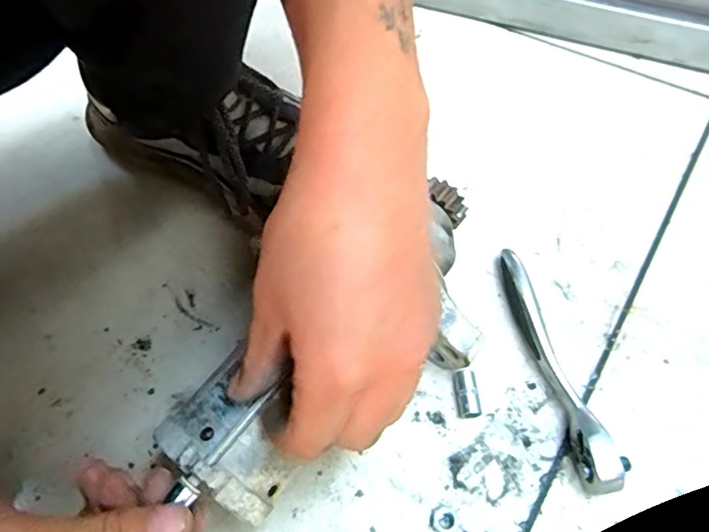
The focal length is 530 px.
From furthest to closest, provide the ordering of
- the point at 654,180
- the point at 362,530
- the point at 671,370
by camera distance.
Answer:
the point at 654,180 > the point at 671,370 > the point at 362,530

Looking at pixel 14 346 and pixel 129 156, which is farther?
pixel 129 156

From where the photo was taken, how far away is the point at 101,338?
0.35 meters

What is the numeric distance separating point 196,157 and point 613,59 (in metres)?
0.36

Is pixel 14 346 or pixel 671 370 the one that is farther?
pixel 14 346

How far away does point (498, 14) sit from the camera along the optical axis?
1.565 ft

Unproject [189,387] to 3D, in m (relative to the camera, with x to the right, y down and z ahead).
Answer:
(-0.101, 0.074, 0.329)

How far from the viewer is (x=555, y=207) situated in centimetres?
38.2

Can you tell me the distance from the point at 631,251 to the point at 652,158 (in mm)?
92

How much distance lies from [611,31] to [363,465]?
400mm

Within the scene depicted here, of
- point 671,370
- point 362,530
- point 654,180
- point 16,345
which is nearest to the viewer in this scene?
point 362,530

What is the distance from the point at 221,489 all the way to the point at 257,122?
0.22 metres

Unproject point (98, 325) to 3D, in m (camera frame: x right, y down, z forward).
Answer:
(-0.168, 0.039, 0.355)

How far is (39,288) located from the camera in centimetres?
37.3

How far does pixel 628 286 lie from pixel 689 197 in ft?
0.32

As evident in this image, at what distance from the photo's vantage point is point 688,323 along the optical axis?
0.33 metres

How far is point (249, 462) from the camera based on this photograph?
23.8 cm

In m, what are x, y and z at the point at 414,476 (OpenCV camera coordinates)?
(0.033, 0.115, 0.293)

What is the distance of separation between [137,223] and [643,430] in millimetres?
359

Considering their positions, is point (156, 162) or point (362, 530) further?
point (156, 162)

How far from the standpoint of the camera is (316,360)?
0.602 feet

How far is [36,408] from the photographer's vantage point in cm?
32.8

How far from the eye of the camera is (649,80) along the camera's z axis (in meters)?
0.44
